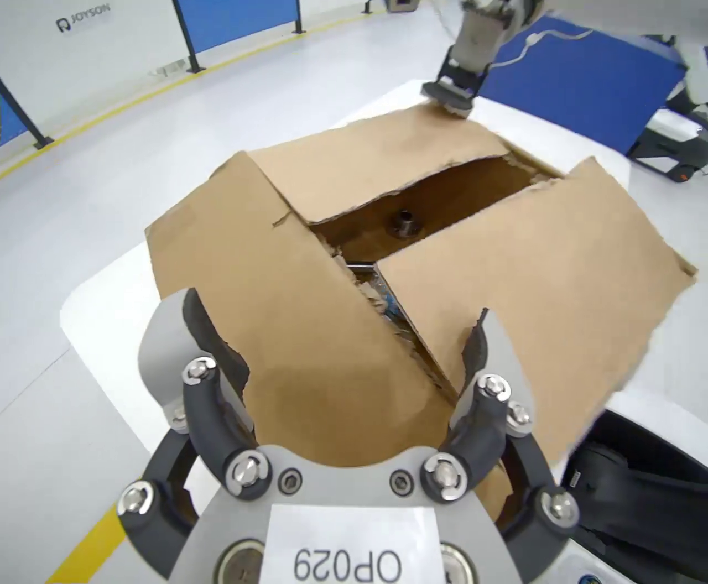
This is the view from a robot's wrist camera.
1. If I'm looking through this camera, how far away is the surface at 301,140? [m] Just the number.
0.25
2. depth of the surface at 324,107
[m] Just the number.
1.92
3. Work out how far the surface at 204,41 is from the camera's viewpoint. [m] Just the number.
2.18
